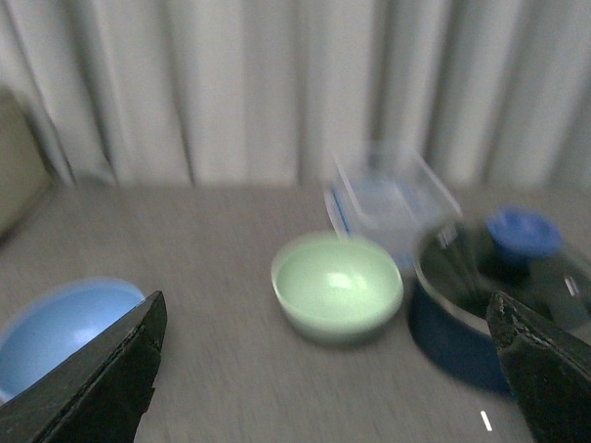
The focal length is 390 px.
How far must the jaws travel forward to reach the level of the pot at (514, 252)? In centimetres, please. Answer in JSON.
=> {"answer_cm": 20.5}
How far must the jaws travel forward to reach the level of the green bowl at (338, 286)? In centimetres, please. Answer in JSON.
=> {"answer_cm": 27.1}
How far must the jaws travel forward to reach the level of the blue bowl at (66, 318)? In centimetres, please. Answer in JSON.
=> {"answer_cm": 22.0}
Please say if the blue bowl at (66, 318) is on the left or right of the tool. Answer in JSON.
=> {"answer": "left"}
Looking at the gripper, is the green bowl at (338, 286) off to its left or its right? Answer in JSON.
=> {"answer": "right"}
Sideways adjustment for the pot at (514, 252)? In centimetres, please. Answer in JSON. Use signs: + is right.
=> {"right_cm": 19.3}
